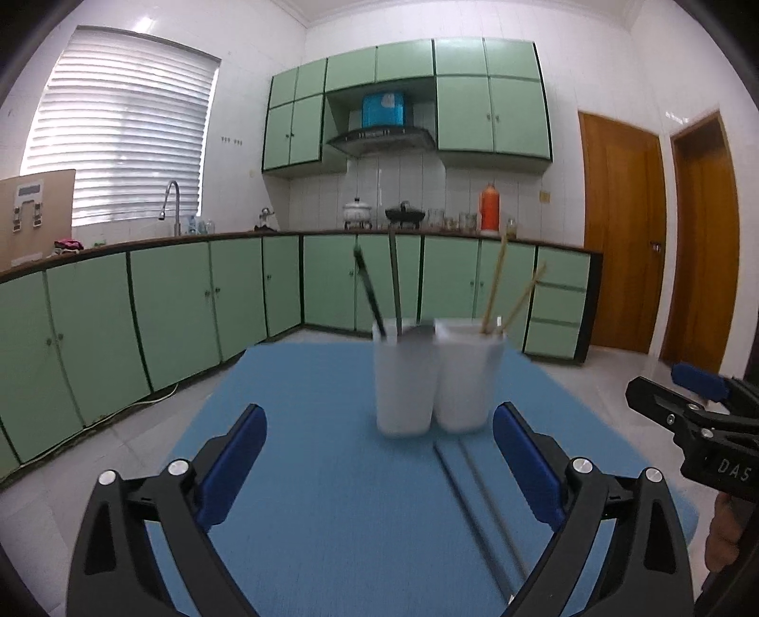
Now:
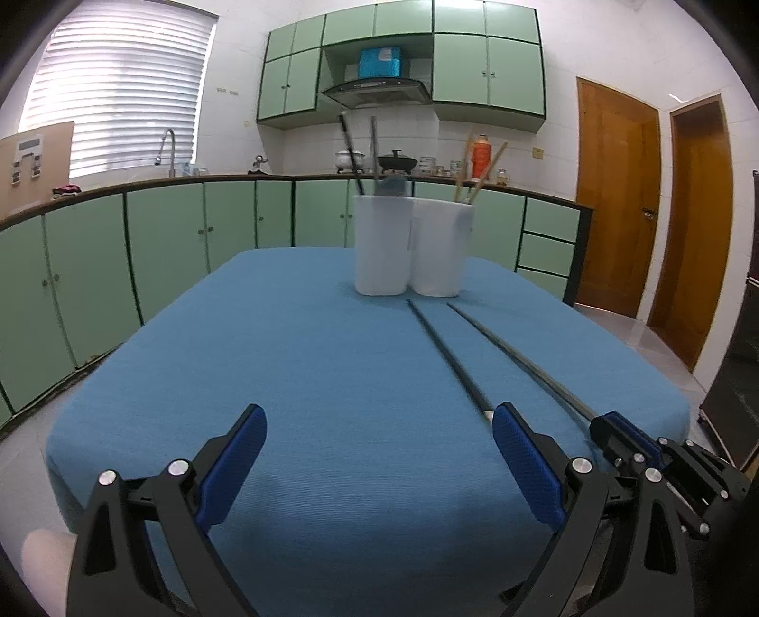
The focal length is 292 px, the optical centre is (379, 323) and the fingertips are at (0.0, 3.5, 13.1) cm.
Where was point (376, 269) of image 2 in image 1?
[400, 409]
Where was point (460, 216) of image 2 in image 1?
[490, 353]
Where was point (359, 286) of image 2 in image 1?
[382, 421]
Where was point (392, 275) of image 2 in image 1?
[418, 419]
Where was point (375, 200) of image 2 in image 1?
[398, 346]
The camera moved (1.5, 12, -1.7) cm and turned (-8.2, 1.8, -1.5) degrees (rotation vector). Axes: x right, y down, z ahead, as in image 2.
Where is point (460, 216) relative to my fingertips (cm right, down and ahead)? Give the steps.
Same point in image 1: (490, 353)
Lens distortion: too large to triangulate
Depth ≈ 31.8 cm
Right of the camera ≈ 9.5 cm
Down from the camera ≈ -12.6 cm
From the fingertips = (right, down, depth) - fingertips = (9.5, -12.6, 31.8) - (0.0, 3.5, 13.1) = (9.5, -16.1, 18.7) cm
Between the fingers? no
